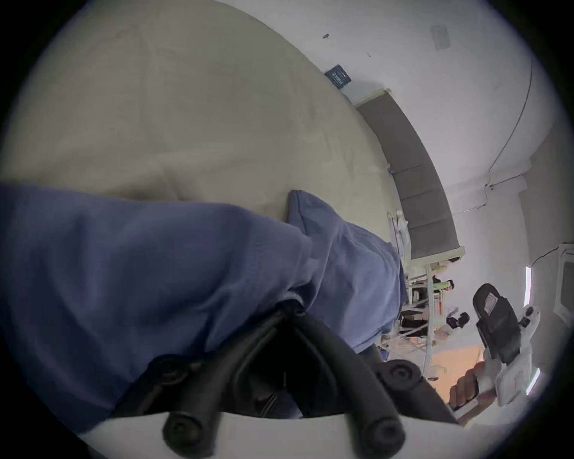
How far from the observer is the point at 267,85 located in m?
0.196

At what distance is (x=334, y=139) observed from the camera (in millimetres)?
321

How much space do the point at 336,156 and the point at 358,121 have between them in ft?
2.031

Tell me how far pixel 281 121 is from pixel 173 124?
5.68 inches

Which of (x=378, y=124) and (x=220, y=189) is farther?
(x=378, y=124)

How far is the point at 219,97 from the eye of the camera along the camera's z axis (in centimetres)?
13.3

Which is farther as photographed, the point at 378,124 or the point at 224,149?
the point at 378,124

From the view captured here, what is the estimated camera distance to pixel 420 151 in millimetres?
706

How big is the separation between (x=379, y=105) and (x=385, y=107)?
53mm

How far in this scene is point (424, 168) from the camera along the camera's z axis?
0.696m

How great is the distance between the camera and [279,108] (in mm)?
202

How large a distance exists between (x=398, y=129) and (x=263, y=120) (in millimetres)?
1064

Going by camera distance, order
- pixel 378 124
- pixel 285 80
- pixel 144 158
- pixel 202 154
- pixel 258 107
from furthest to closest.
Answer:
pixel 378 124 → pixel 285 80 → pixel 258 107 → pixel 202 154 → pixel 144 158

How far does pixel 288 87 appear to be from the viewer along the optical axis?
241 mm

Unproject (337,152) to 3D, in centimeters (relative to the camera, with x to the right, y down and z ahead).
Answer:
(10.1, -15.5, 30.8)

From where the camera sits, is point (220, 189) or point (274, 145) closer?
point (220, 189)

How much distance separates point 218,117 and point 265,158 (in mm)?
63

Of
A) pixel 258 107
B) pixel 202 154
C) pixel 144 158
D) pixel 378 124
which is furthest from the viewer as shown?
pixel 378 124

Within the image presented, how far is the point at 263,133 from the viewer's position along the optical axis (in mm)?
167

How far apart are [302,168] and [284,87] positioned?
181 mm

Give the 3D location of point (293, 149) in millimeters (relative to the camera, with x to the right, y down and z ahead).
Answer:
(8, -103, 201)

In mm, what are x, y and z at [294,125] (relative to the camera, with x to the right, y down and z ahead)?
(11, -153, 218)

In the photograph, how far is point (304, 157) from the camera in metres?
0.215
